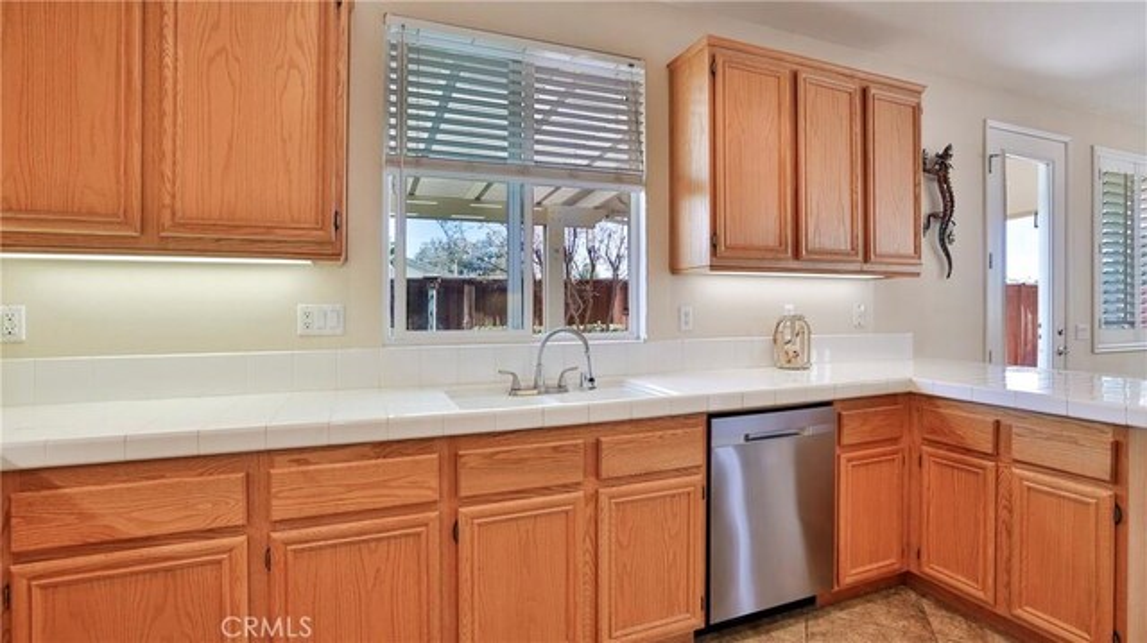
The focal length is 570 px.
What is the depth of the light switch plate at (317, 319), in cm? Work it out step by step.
Edge pixels: (296, 319), (344, 319)
Real size ~ 17.3 cm
Apparent size = 344 - 296 = 48 px
Depth = focal length * real size / apparent size = 570 * 17.3 / 48 = 205.4 cm
